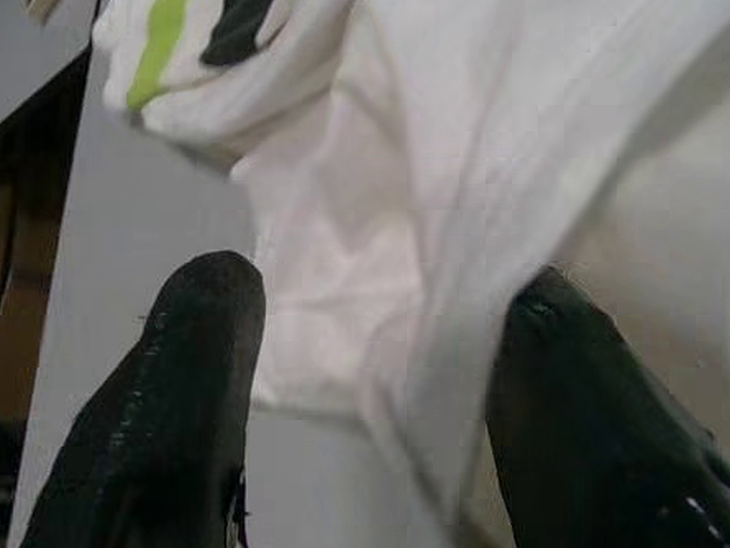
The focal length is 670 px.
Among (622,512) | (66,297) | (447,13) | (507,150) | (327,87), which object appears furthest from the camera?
(66,297)

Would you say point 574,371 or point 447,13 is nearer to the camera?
point 574,371

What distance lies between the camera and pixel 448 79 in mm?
124

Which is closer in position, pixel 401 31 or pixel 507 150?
pixel 507 150

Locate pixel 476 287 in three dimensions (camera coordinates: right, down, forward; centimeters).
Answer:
(1.3, 0.2, 8.2)

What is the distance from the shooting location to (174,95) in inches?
13.07

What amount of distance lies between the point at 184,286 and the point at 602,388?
52 millimetres

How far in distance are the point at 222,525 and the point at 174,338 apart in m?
0.021

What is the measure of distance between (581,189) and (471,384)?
0.028m

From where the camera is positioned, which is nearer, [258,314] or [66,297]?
[258,314]

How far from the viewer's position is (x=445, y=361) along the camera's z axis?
8.5 cm

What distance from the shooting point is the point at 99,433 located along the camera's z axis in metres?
0.064

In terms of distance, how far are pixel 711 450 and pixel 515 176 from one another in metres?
0.037

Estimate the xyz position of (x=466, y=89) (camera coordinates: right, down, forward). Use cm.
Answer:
(1.7, -3.2, 11.5)

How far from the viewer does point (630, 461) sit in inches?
2.58

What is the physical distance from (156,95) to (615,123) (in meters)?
0.321

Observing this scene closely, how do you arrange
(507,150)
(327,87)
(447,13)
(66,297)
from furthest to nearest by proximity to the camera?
(66,297) > (327,87) > (447,13) > (507,150)

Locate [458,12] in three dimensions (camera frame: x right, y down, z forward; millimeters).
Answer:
(19, -53, 135)

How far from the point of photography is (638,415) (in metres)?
0.068

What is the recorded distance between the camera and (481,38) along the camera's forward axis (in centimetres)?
12.2

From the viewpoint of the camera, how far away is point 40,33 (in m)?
0.629

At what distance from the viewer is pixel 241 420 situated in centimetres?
8.1
